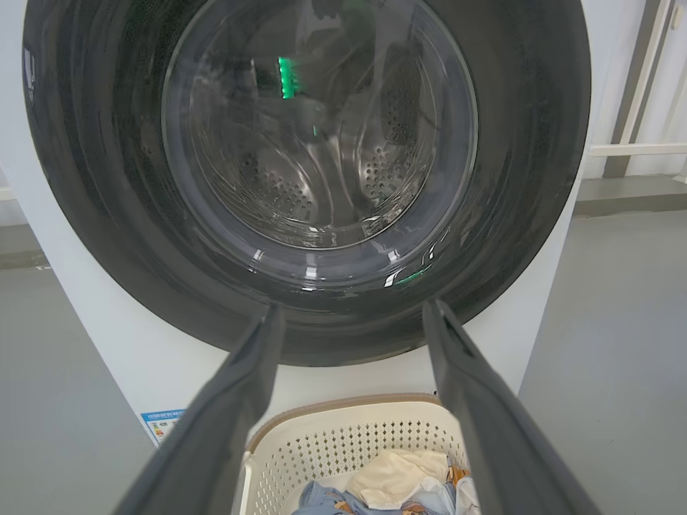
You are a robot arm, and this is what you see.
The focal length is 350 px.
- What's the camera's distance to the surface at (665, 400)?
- ~56.8 cm.
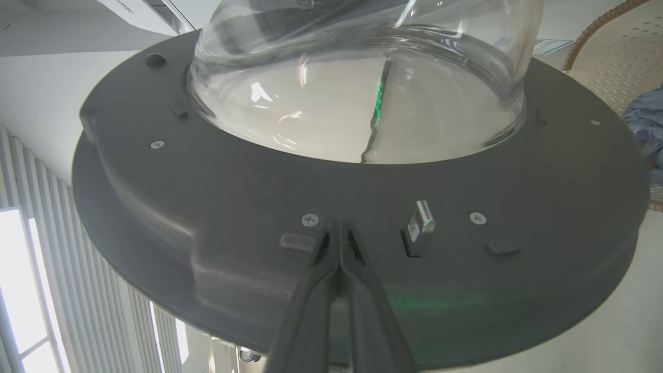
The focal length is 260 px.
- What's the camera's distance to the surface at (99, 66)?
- ~115.1 cm.
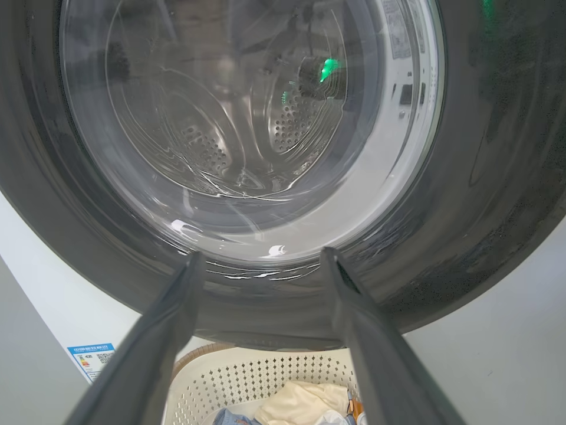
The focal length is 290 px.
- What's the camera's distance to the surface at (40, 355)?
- ~52.8 cm.
